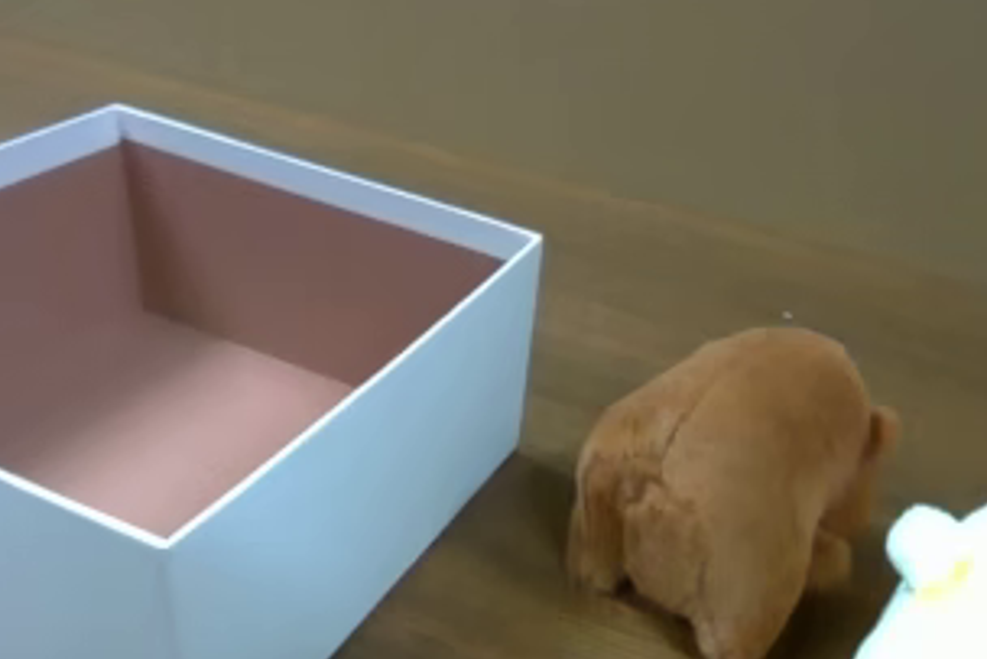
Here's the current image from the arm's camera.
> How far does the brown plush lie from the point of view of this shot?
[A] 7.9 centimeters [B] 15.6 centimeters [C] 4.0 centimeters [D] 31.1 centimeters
D
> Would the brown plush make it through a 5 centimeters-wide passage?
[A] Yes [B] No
B
